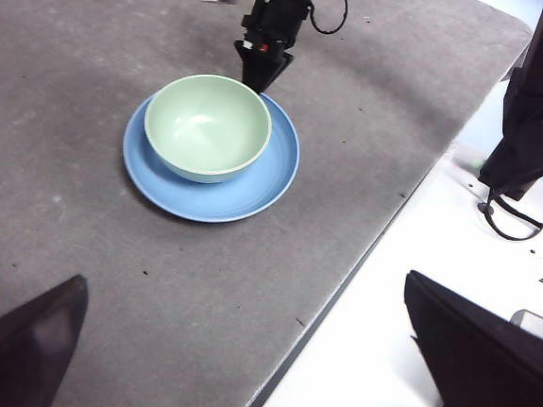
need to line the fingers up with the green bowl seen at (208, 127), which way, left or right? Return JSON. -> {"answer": "left"}
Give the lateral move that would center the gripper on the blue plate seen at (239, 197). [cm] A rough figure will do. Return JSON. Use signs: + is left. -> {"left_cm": 1}
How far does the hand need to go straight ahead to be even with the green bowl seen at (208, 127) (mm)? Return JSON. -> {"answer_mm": 435}
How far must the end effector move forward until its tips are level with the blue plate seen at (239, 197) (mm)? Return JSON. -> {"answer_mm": 351}
